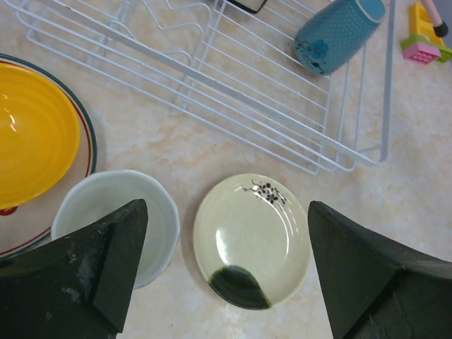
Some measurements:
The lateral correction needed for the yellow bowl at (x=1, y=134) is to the left.
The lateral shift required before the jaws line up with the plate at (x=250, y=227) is 0.029 m to the right.
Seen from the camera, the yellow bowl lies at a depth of 0.259 m.
